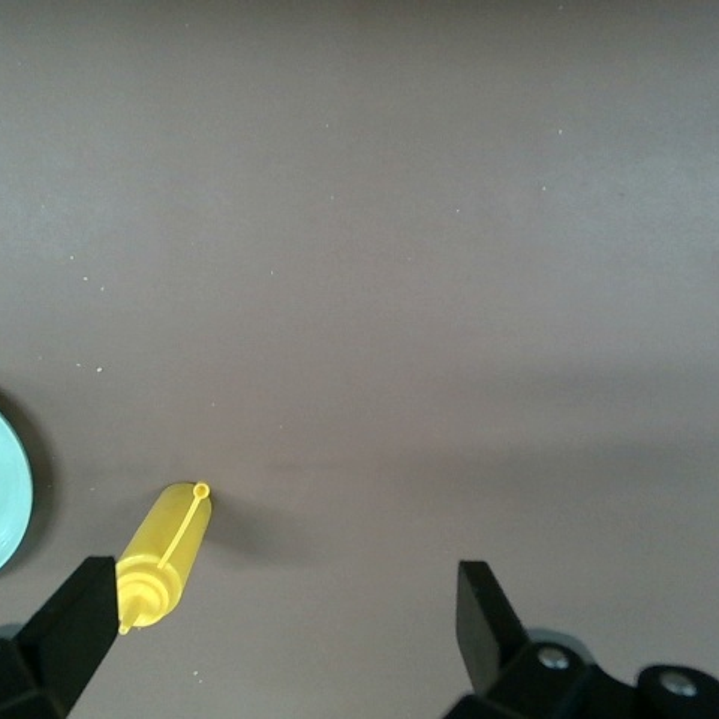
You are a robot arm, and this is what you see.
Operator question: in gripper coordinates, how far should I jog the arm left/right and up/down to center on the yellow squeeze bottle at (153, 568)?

100 mm to the left, 94 mm down

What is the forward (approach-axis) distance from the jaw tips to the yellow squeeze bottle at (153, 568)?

About 193 mm

